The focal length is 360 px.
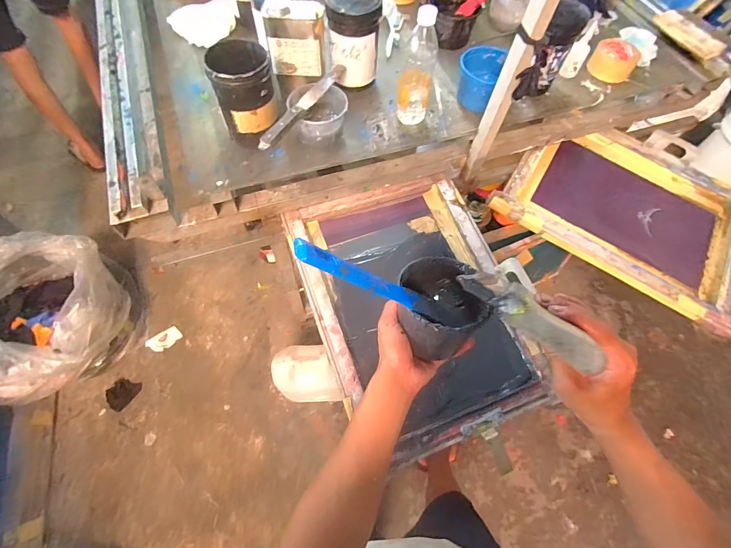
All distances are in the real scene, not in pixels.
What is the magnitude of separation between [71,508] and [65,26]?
182.9 cm

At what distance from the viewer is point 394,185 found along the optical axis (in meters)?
0.82

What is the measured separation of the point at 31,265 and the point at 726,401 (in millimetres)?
2717

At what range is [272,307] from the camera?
148.9cm

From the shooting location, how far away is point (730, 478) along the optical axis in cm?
132.8

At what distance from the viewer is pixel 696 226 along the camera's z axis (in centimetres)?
87.7

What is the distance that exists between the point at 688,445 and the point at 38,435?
223.6 cm

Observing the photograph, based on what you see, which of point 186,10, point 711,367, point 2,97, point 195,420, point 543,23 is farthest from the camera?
point 2,97

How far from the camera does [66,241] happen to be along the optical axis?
1.33 meters

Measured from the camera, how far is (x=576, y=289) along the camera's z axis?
1619 millimetres

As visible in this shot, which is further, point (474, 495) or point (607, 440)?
point (474, 495)

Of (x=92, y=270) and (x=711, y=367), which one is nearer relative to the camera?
(x=92, y=270)

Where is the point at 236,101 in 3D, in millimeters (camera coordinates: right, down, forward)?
(-229, -306, 644)

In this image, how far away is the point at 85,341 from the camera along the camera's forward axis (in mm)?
1207

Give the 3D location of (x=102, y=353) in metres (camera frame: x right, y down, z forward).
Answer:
(-0.921, 0.278, 1.273)

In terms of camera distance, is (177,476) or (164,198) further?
(177,476)

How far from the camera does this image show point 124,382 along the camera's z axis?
1328 mm

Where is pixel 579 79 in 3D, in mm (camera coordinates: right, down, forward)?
(526, -477, 893)

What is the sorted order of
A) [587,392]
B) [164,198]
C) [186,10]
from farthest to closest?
[186,10] → [164,198] → [587,392]

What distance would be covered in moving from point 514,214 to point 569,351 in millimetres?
633

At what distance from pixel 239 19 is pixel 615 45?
3.076 ft

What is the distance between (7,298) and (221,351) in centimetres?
78.5

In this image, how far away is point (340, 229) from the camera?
81.4cm
